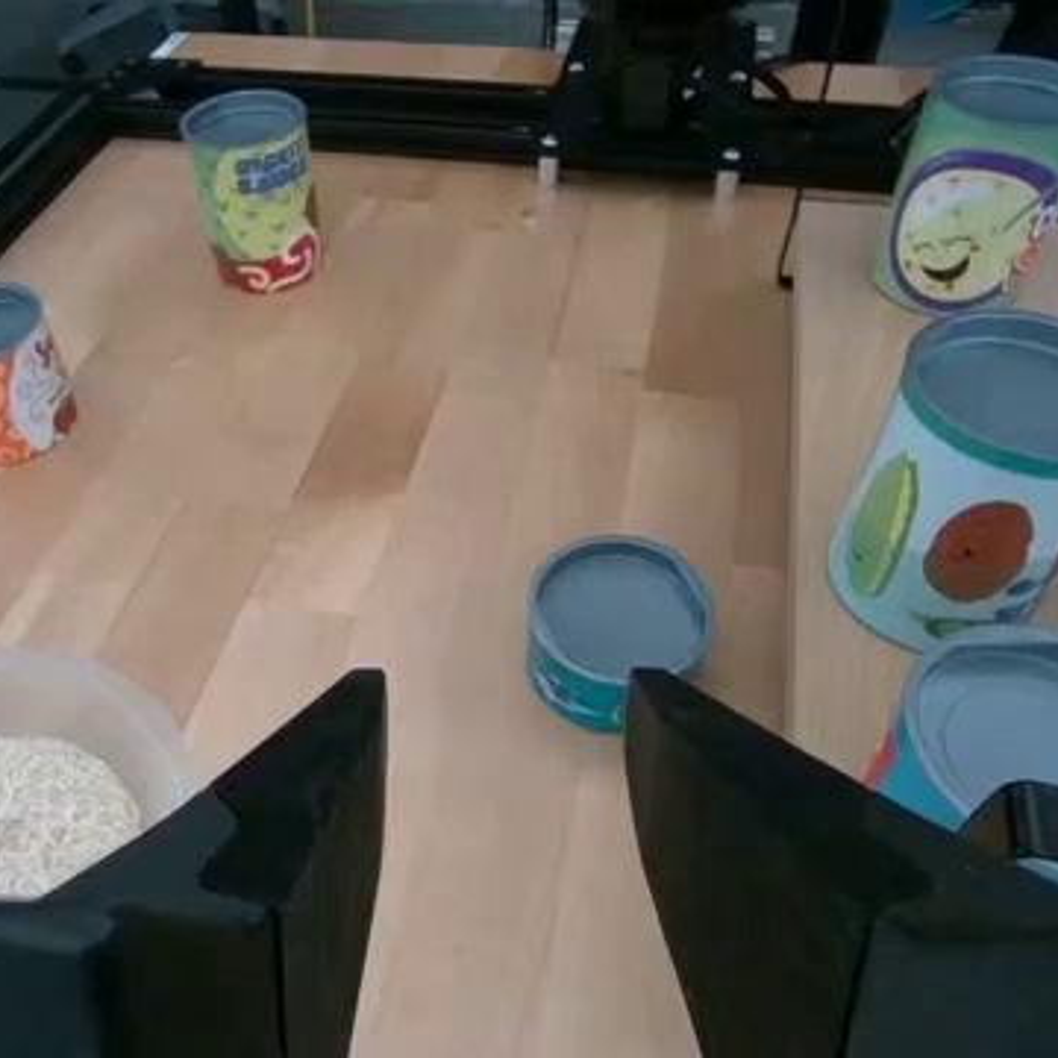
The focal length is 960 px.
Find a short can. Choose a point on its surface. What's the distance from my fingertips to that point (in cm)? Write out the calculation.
Where the fingertips would meet: pixel (502, 704), depth ≈ 11.0 cm
Short can: pixel (618, 627), depth ≈ 33.3 cm
Forward = object depth − fingertip depth = 33.3 − 11.0 = 22.3 cm
Right of the fingertips ≈ 6.1 cm
Down from the fingertips ≈ 1.2 cm
Total distance = √(forward² + right² + down²) = √(22.3² + 6.1² + 1.2²) = 23.2 cm
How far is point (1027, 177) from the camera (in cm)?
35.6
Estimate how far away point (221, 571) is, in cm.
39.7
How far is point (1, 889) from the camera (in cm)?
29.8
